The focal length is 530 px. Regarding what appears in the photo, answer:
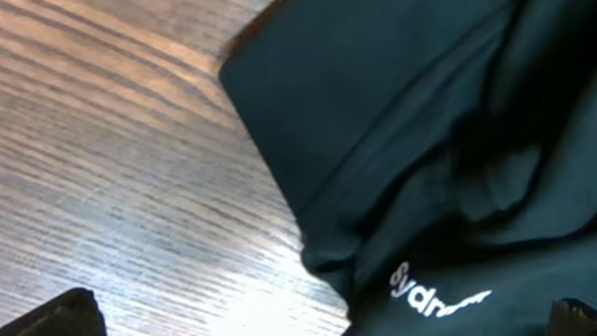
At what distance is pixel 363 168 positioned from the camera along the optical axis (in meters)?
0.202

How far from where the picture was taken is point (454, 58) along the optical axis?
19.3cm

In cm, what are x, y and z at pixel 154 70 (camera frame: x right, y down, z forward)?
(-5.3, -3.6, 19.3)

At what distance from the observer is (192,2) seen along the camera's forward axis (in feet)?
0.611

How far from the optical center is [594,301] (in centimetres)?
21.5

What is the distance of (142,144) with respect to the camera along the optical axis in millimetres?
202

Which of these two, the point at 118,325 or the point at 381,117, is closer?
the point at 381,117

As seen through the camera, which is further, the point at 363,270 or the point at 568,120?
the point at 363,270

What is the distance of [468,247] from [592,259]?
0.051 meters

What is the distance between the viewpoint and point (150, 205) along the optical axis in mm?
211

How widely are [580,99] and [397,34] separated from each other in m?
0.069

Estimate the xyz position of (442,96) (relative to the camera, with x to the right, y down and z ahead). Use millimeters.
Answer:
(55, -27, 196)

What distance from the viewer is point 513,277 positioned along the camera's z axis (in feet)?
0.617

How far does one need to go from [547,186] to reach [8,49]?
19.9 centimetres

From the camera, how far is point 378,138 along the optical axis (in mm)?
198

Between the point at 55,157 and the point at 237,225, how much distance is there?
0.074 meters

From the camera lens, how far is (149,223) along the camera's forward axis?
213 mm

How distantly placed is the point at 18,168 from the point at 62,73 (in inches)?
1.62

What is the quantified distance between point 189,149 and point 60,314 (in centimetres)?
12.2

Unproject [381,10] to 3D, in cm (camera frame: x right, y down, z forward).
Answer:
(3.1, -5.8, 18.9)

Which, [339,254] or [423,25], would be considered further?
[339,254]
